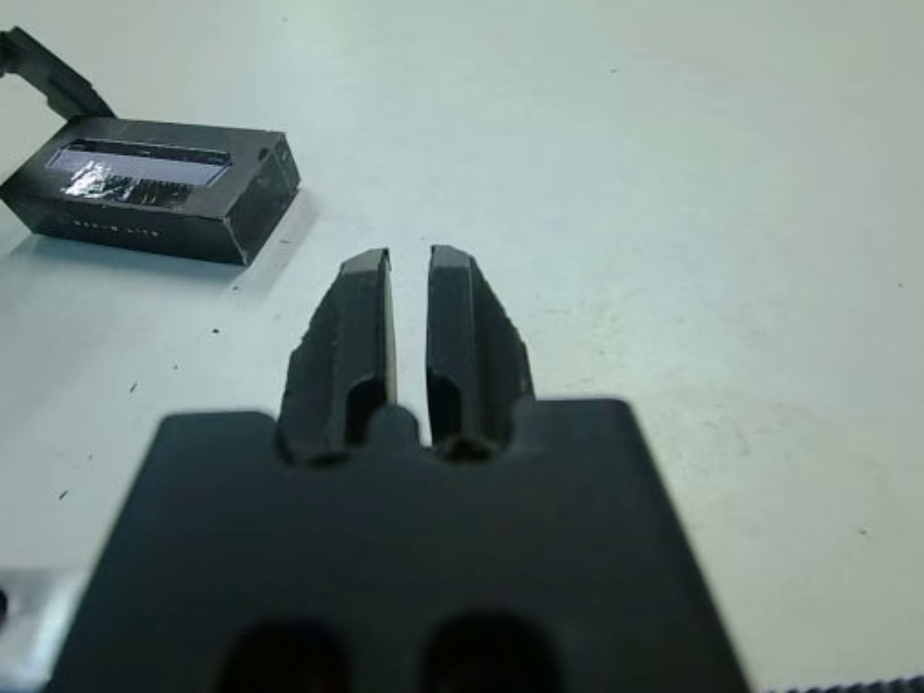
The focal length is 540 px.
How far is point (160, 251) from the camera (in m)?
0.222
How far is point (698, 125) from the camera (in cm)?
22.9
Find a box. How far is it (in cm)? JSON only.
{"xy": [163, 189], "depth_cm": 21.2}
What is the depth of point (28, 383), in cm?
18.5
